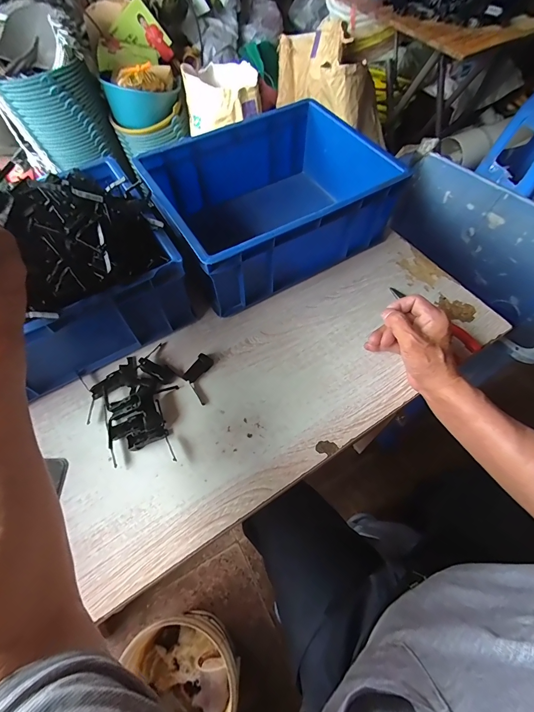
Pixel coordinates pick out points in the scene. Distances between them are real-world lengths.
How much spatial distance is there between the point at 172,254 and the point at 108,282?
0.083 m

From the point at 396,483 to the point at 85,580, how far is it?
99.2 centimetres

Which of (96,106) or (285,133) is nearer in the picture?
(285,133)

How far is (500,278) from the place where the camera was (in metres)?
0.848

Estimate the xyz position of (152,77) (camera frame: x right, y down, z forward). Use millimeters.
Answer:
(-392, -951, 1136)

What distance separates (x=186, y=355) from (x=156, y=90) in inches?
46.86

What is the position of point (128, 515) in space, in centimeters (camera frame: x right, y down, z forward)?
(-15.9, 18.3, 38.2)

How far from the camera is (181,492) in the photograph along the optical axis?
0.393 meters

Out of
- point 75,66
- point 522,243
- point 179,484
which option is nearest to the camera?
point 179,484

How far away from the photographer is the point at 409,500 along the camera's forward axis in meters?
0.825

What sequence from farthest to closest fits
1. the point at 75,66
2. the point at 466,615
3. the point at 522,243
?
the point at 75,66 → the point at 522,243 → the point at 466,615

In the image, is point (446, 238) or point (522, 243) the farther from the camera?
point (446, 238)

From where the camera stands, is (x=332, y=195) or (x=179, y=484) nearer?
(x=179, y=484)

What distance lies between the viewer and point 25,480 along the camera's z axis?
0.801 feet

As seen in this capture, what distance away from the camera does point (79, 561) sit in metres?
0.360

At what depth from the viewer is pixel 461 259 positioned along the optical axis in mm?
906

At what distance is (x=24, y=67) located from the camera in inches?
43.33

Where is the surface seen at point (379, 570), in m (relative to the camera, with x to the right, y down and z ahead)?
(0.160, 0.304, 0.471)

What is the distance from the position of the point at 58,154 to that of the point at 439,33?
1356mm

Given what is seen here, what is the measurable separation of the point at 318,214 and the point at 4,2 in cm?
157.9

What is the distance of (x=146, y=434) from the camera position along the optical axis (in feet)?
1.379

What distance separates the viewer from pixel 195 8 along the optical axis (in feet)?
5.402

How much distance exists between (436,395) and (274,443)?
207 mm
